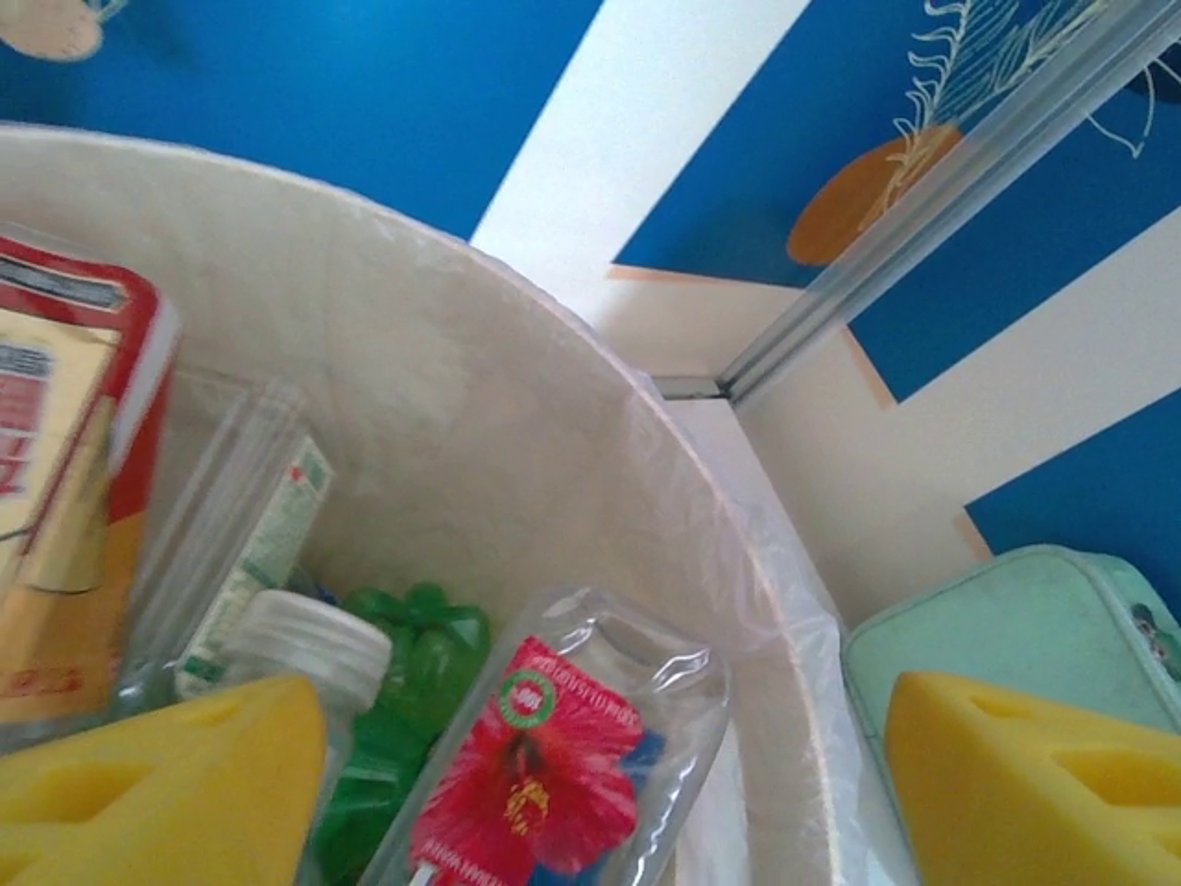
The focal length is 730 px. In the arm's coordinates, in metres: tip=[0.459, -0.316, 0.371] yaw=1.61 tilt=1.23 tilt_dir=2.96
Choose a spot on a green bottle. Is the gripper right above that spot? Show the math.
Green bottle: pixel (397, 739)
Where the gripper would land: (384, 847)
Error right in the picture: about 0.016 m
Error up in the picture: about 0.042 m
Picture right, in the arm's axes = (cos(yaw), sin(yaw)) = (cos(1.61), sin(1.61)) = (-0.039, 0.999)
Picture up, in the arm's axes = (-sin(yaw), cos(yaw)) = (-0.999, -0.039)
Move = error right * picture right + error up * picture up = 0.016 * (-0.039, 0.999) + 0.042 * (-0.999, -0.039) = (-0.043, 0.014) m
Goal = tip + move = (0.459, -0.316) + (-0.043, 0.014) = (0.416, -0.302) m
Distance to move = sqrt((-0.043)^2 + 0.014^2) = 0.045 m
Lined up (within 0.02 m)? 0.045 >= 0.02, so no
